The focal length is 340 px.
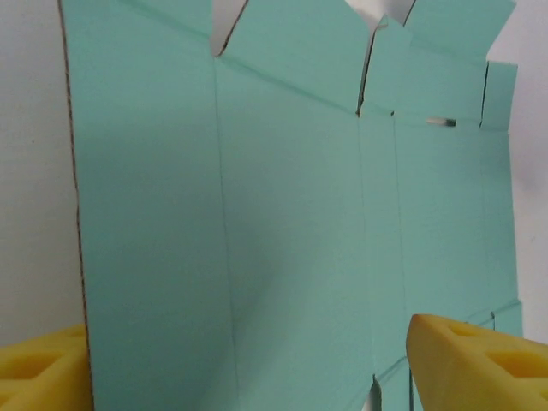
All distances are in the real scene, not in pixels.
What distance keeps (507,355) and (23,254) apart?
0.125 metres

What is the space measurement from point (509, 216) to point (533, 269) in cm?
8.0

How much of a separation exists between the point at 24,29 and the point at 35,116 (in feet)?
0.083

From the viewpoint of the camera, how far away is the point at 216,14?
133 millimetres

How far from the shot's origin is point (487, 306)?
0.269m

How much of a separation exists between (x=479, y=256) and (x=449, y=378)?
22.6 cm

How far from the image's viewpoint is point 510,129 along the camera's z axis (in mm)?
303

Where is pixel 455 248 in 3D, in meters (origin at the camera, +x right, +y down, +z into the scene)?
(0.132, 0.031, 0.238)

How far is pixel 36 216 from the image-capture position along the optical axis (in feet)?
0.321

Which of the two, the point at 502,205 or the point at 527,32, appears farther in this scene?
the point at 527,32

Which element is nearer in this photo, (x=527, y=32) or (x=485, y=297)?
(x=485, y=297)

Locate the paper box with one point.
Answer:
(291, 215)

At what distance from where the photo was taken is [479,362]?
6.5cm

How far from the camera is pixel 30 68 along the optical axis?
98mm

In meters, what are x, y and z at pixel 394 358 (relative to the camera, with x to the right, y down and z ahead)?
(0.069, 0.085, 0.186)

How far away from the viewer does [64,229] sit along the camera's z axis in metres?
0.102

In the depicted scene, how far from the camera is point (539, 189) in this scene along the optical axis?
0.349 meters

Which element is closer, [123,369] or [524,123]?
[123,369]
